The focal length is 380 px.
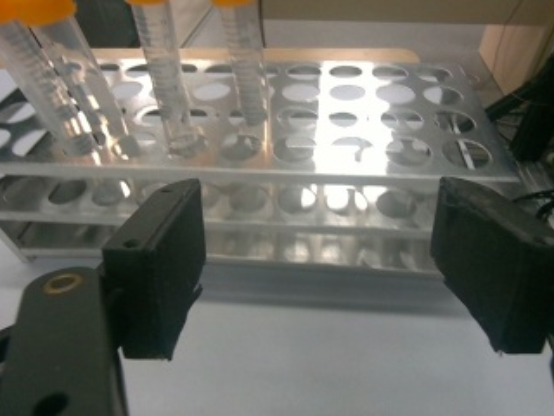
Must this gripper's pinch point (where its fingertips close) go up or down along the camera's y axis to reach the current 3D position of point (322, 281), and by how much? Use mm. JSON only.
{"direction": "down", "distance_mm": 32}

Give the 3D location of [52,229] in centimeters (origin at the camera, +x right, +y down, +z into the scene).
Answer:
(-12.3, 1.2, 21.1)

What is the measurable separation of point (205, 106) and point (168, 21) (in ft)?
0.131

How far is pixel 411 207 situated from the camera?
6.39 inches

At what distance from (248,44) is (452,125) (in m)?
0.103

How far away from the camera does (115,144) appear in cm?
16.8

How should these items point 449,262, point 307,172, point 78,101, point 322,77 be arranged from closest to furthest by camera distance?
point 449,262 → point 307,172 → point 78,101 → point 322,77

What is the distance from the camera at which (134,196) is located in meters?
0.177

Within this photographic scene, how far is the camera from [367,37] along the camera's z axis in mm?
2116

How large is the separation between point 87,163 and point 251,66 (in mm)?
87

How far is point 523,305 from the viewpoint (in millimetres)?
71

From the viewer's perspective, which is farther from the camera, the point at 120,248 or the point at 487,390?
the point at 487,390

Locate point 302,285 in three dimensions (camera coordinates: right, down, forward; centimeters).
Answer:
(1.3, 4.0, 19.7)

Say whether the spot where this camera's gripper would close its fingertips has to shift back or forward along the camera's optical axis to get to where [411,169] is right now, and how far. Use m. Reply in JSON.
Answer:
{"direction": "forward", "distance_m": 0.036}

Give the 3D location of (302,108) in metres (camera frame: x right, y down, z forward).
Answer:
(0.012, -0.049, 0.183)

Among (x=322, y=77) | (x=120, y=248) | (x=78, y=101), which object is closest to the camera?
(x=120, y=248)

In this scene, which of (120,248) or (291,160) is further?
(291,160)

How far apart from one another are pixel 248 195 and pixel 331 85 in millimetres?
77

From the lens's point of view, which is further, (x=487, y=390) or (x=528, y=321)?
(x=487, y=390)

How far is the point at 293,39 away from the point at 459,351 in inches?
80.15

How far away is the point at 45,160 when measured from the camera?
0.162 metres

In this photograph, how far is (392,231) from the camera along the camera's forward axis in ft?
0.541

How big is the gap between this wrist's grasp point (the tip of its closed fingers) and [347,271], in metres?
0.088

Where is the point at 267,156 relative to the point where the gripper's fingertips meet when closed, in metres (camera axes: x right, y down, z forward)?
(-0.017, -0.028, 0.045)

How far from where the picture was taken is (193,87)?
202 mm

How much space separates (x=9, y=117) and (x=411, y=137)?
19.6 cm

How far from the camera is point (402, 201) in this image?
0.534 ft
